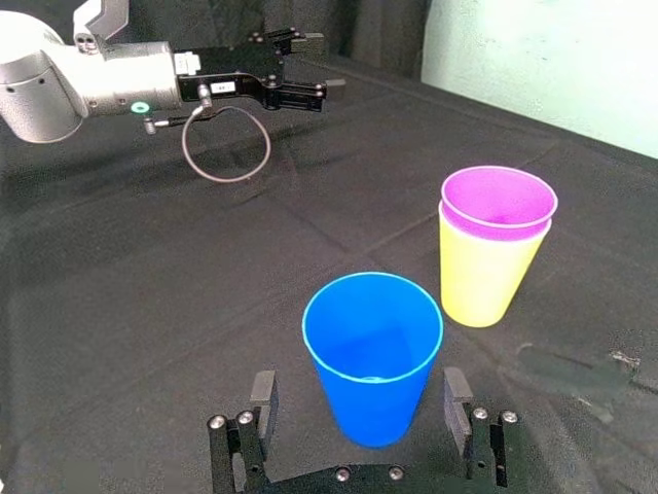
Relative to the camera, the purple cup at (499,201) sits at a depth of 26.5 centimetres.
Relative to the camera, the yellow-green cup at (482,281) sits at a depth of 24.5 centimetres.
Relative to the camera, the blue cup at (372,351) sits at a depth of 24.0 centimetres.
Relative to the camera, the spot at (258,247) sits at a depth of 36.1 centimetres.
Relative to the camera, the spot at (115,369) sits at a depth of 27.2 centimetres.
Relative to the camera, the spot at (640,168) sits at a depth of 41.6 centimetres.
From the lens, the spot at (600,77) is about 67.7 centimetres away.
